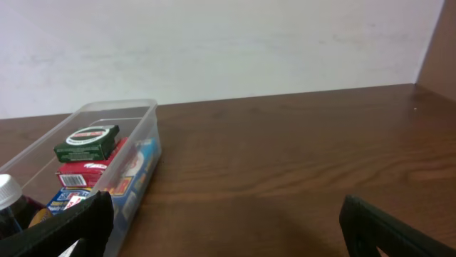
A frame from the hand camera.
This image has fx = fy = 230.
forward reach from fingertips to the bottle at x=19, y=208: 9 cm
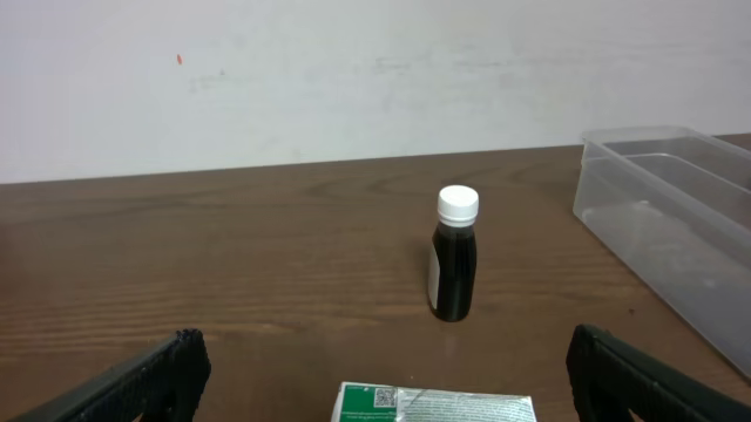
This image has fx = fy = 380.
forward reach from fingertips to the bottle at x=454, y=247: 18 cm
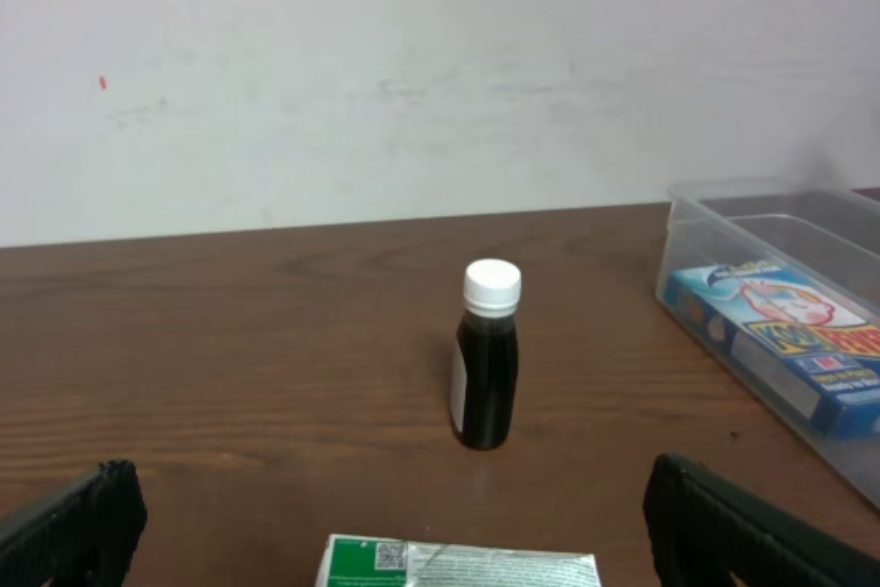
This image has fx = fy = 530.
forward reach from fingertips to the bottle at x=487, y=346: 18 cm
